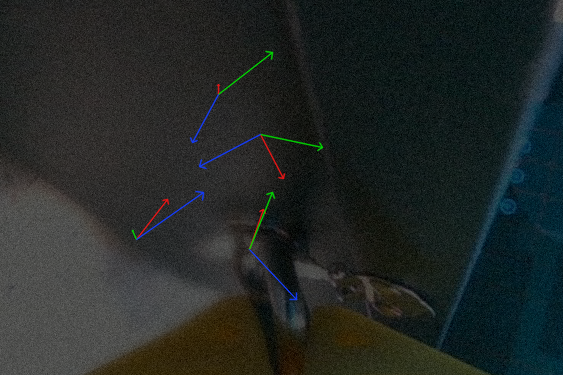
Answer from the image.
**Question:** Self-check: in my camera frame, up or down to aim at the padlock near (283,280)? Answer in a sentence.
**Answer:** Pointing the TCP at the padlock near (283,280) means moving it in the image up.

